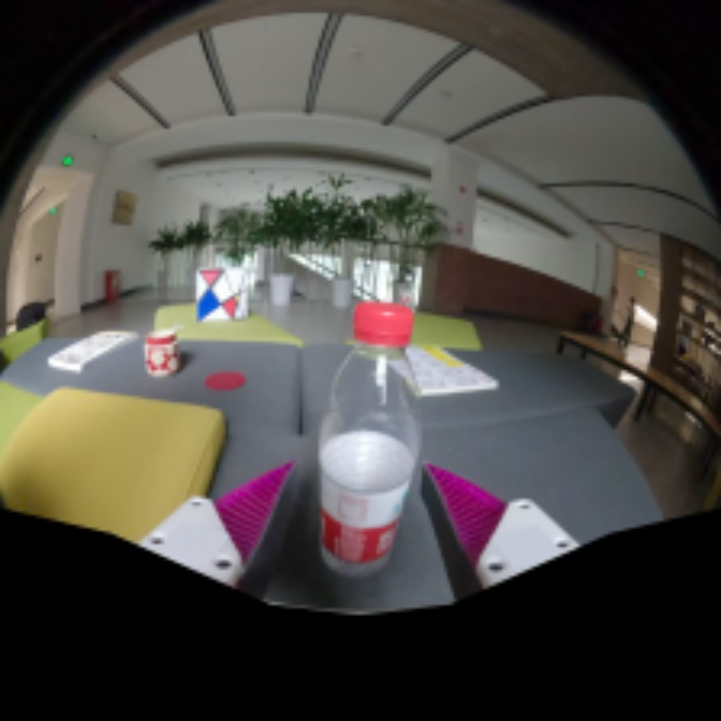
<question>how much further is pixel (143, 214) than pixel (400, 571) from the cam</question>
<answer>12.4 feet</answer>
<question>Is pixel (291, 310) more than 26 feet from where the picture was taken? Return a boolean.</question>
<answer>false</answer>
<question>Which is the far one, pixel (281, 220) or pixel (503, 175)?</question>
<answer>pixel (503, 175)</answer>
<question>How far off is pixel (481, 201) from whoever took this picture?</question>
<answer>18.7 feet</answer>
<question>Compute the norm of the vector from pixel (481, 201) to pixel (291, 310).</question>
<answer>18.1 feet</answer>
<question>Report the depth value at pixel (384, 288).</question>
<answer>18.6 feet</answer>
